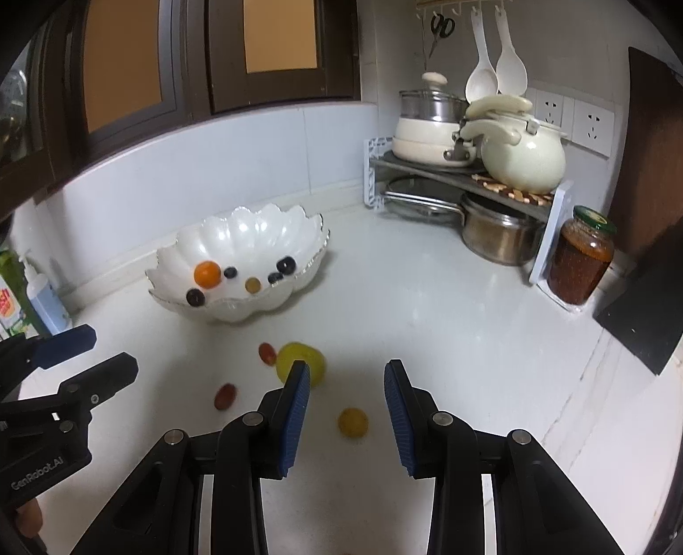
- viewer distance to point (250, 262): 0.441 m
- viewer distance to point (324, 89): 0.529 m
- distance from camera to point (194, 148): 0.406 m
- sensor-to-orange ball at (353, 423) distance: 0.205 m
- farther of point (478, 364) and point (203, 279): point (203, 279)
- 3D distance between the orange ball at (353, 423) and point (478, 364): 0.158 m
